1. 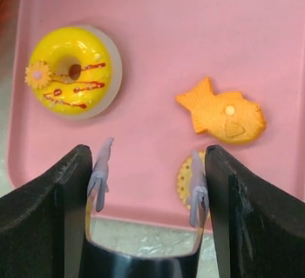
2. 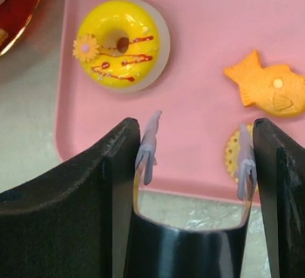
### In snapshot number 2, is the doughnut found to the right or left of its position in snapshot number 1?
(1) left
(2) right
(2) right

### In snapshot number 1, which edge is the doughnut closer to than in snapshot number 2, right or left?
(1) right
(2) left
(2) left

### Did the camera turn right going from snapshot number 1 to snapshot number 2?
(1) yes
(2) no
(2) no

